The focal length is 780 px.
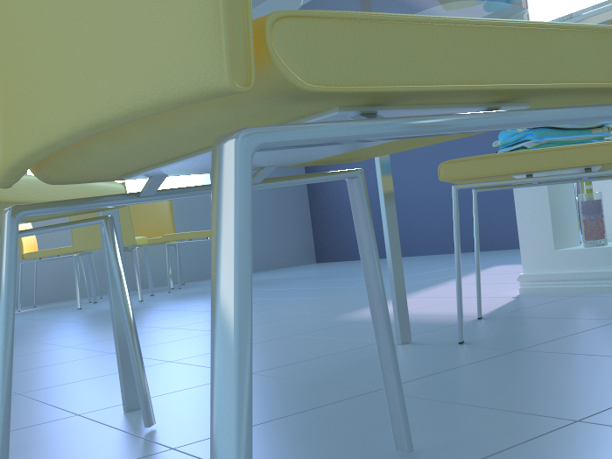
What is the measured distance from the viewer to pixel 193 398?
137cm

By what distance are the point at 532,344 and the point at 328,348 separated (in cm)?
49

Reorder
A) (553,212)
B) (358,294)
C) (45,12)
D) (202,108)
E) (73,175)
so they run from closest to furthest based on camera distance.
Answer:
(202,108)
(45,12)
(73,175)
(553,212)
(358,294)

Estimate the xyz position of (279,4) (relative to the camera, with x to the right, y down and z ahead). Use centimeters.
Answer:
(-4, -31, 107)

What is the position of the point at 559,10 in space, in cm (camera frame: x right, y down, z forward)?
(42, -36, 128)

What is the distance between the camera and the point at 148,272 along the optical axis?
16.3 feet

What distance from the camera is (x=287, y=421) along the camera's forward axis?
3.65 ft

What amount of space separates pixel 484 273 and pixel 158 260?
346 cm

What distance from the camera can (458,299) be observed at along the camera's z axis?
1.59 meters

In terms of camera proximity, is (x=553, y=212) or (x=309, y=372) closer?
(x=309, y=372)

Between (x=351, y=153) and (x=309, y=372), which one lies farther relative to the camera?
(x=309, y=372)

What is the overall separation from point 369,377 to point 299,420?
11.0 inches

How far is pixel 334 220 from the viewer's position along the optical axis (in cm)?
683

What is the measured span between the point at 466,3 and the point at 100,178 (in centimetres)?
72

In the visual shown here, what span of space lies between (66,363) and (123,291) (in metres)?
1.04

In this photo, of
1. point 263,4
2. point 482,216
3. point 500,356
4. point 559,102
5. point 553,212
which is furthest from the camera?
point 482,216

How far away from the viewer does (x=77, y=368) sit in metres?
1.97

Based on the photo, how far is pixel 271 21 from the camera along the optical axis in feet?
1.19

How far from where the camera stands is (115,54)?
0.40m

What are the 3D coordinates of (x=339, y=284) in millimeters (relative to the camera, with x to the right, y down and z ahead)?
(168, 276, 3901)

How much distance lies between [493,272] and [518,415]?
2.47 m

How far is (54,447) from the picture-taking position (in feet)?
3.74
